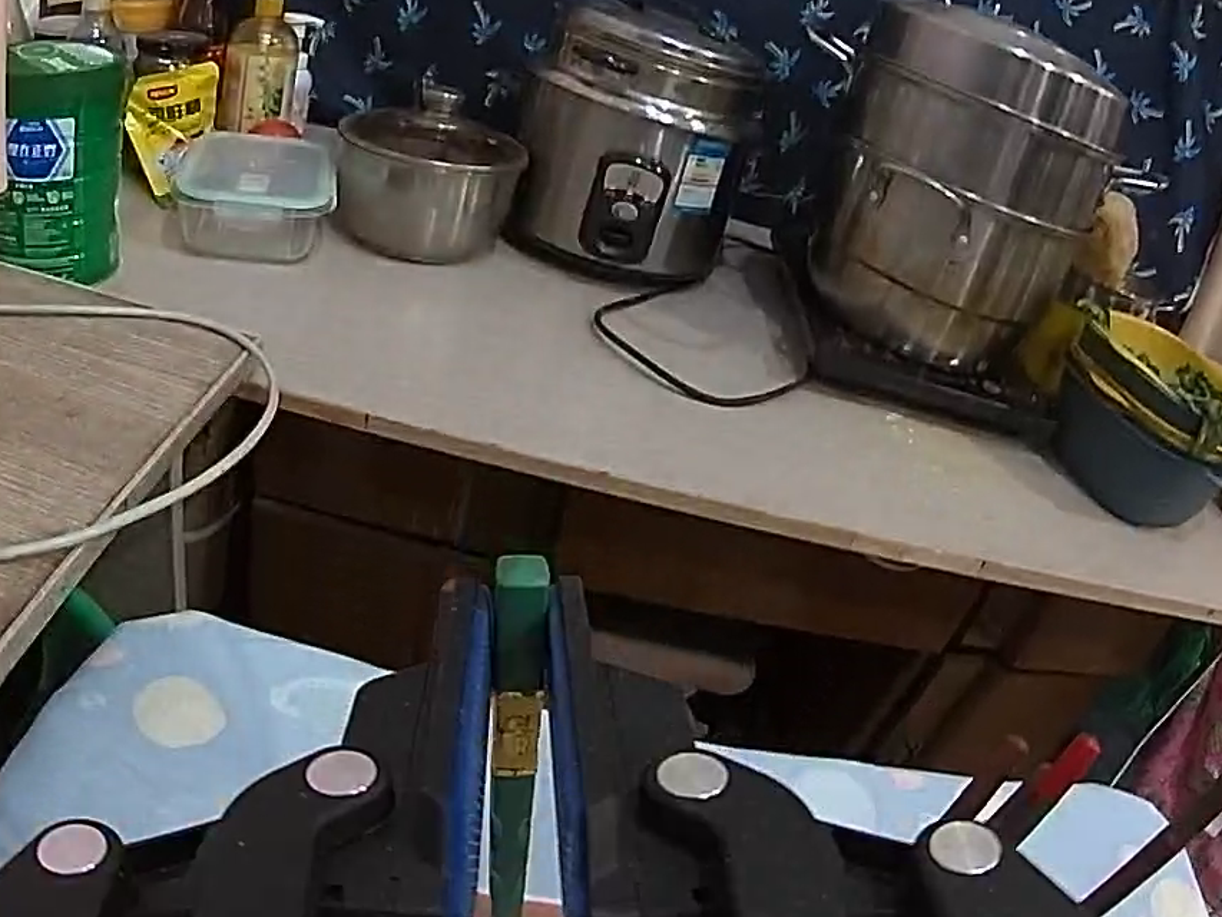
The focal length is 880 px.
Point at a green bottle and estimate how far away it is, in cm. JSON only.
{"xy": [49, 221], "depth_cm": 60.6}
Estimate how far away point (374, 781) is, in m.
0.076
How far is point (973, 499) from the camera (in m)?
0.677
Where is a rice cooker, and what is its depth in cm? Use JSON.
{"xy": [638, 112], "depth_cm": 79.3}
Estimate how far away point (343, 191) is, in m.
0.820
